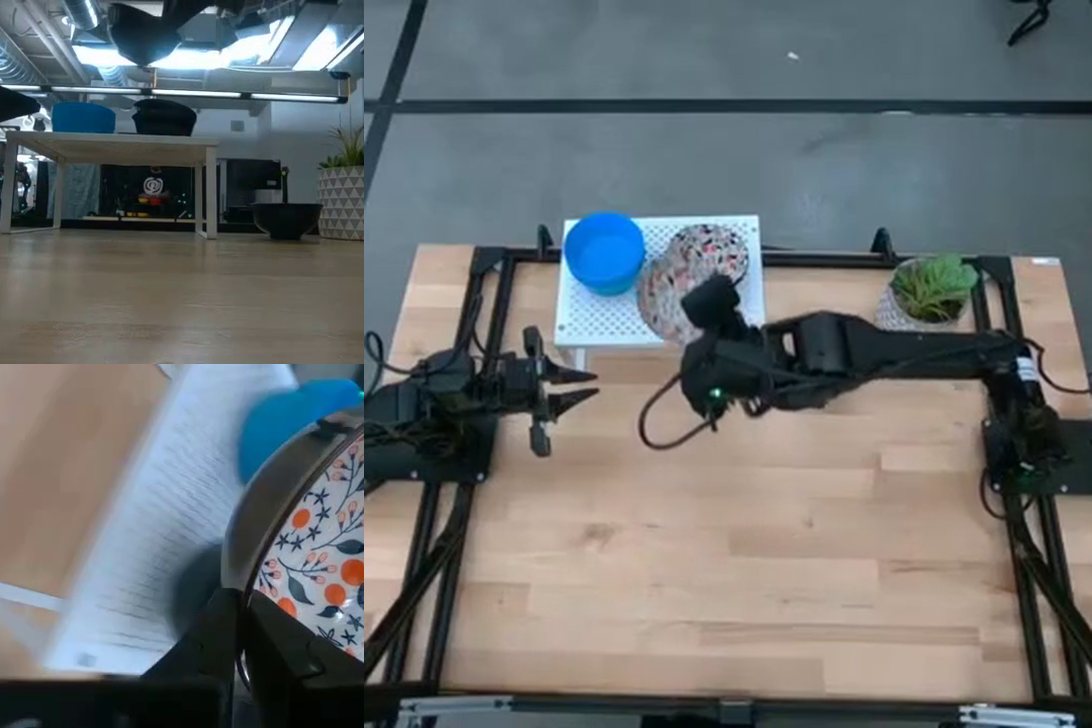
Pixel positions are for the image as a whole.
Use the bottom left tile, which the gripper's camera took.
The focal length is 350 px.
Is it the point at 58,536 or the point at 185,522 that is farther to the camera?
the point at 58,536

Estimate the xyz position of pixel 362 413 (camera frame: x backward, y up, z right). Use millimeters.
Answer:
(-97, 38, 51)

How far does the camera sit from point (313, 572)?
161 millimetres

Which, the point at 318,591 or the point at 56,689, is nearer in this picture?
the point at 56,689

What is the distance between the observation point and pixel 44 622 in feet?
1.32

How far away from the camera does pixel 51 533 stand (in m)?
0.39

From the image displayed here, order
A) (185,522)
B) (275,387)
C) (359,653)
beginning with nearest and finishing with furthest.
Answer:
(359,653) < (185,522) < (275,387)

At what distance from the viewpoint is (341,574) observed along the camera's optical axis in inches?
6.50

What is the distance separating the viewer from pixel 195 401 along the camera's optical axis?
0.30 m

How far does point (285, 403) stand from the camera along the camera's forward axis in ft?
1.03

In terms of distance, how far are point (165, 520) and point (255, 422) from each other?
5.24 inches

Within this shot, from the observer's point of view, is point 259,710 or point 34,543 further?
point 34,543

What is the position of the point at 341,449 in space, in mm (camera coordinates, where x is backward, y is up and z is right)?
(-88, 25, 41)

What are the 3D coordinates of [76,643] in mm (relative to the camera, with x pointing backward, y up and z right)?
(-253, -70, -75)

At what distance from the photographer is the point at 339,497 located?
15.0 centimetres

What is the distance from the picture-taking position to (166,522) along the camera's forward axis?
0.989ft

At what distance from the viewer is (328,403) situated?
0.29 m

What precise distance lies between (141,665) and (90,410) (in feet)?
0.92

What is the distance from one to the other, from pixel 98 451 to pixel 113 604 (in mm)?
215

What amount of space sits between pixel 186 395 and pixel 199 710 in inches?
11.38

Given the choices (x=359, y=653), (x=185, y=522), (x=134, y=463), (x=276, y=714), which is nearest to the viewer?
(x=276, y=714)

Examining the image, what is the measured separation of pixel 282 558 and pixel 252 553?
0.06m

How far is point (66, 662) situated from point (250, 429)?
26.1cm
